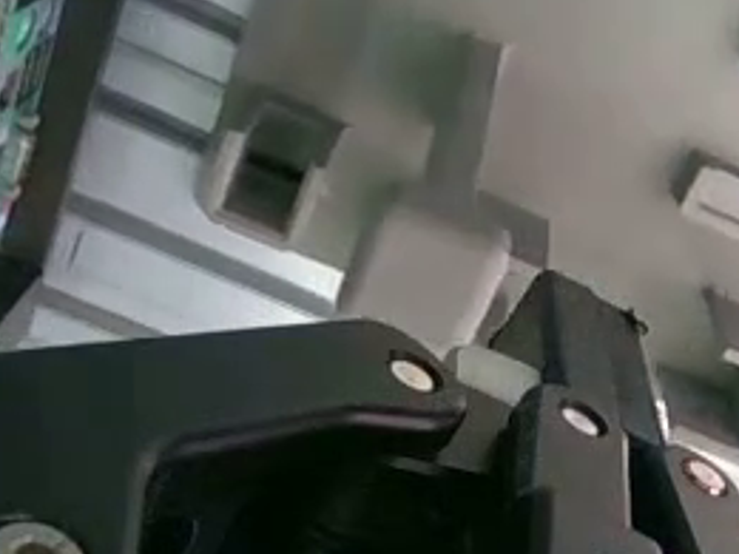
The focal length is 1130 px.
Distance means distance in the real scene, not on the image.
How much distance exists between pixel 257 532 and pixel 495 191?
266mm

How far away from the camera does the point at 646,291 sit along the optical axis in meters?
0.373

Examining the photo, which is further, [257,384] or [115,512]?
[257,384]

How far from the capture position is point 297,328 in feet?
0.387

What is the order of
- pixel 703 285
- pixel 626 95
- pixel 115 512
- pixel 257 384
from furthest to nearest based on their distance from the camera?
1. pixel 703 285
2. pixel 626 95
3. pixel 257 384
4. pixel 115 512

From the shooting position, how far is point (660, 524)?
119mm

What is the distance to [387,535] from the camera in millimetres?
112

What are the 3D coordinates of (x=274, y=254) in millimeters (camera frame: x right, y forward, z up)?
(-32, 396, 7)

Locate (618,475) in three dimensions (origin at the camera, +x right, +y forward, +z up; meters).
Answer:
(0.026, 0.114, -0.021)

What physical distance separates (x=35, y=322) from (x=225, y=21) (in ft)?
0.442

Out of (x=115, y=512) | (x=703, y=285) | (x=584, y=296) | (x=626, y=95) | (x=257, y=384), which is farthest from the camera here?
(x=703, y=285)

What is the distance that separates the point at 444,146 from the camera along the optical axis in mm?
267

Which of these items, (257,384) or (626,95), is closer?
(257,384)

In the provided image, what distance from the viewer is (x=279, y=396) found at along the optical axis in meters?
0.105

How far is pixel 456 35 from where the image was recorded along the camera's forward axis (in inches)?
13.65

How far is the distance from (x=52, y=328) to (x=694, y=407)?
230 mm

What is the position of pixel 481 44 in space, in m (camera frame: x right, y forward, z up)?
(0.034, 0.346, 0.069)

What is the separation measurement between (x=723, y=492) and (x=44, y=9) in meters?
0.265

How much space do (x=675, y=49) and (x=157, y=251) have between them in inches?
7.30

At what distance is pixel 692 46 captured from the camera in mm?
337

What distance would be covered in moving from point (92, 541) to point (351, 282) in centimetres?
15.7

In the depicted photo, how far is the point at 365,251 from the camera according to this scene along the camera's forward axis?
0.230 metres

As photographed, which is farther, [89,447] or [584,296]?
[584,296]
